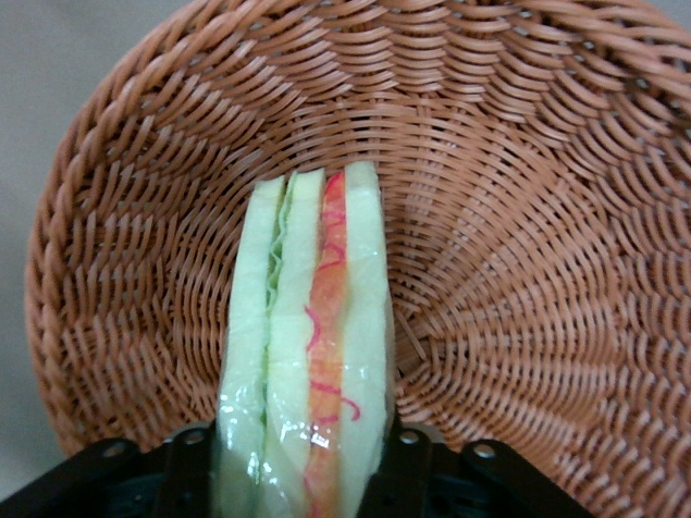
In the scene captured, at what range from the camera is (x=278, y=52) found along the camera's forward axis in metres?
0.15

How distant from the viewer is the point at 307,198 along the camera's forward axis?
0.14m

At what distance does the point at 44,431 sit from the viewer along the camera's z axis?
0.25 m

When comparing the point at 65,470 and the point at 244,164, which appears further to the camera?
the point at 244,164

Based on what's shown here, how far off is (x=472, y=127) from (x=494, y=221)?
40 millimetres

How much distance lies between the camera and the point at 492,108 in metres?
0.17

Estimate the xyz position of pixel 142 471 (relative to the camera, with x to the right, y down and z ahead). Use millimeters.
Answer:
(-53, 55, 108)

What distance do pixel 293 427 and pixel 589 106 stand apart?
14.4 centimetres

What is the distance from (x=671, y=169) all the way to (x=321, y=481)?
15.3cm

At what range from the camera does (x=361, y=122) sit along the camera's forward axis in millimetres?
175

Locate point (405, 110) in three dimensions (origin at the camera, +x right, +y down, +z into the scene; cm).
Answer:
(2.5, -6.1, 17.4)

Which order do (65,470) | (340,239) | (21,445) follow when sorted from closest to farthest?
(65,470)
(340,239)
(21,445)

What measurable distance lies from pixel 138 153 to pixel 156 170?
1.1 centimetres

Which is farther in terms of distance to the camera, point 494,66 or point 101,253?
point 101,253

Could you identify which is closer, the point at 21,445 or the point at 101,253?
the point at 101,253

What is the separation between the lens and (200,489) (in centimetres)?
8.8

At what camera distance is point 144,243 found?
0.19 m

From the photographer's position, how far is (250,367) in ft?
0.39

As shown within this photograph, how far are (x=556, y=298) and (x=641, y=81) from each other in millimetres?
90

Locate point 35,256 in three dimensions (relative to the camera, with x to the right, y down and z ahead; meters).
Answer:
(-0.122, -0.001, 0.165)

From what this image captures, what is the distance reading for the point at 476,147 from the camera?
0.17 m

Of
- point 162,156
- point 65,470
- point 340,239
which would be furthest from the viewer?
point 162,156

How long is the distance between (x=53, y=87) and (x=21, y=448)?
0.21 m
